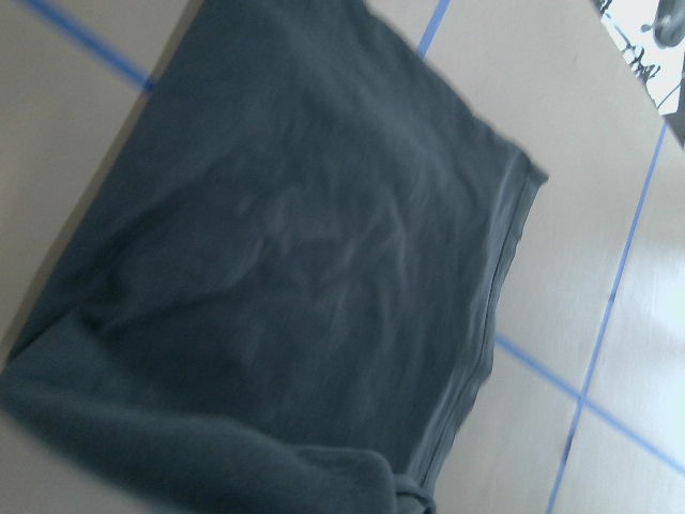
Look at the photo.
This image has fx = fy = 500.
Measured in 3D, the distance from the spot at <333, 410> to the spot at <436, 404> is 4 in.
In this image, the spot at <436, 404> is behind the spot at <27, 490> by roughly 7 in.
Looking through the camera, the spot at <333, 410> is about 15 in away.
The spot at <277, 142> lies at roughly 14 in from the camera.
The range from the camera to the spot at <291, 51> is 14 in.
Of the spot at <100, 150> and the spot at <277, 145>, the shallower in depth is the spot at <100, 150>.
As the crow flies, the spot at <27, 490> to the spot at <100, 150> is 8 in.
